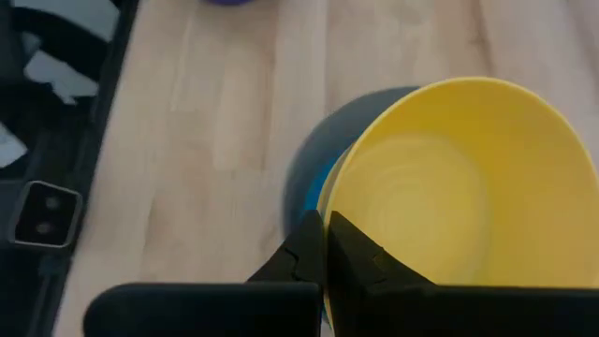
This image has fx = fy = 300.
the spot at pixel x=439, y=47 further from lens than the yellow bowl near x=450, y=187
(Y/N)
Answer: Y
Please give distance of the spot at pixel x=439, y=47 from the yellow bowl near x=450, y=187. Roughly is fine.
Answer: Roughly 19 centimetres
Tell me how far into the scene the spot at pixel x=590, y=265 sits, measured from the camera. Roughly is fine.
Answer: Roughly 12 centimetres
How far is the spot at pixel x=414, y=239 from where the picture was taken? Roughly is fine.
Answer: Roughly 14 centimetres
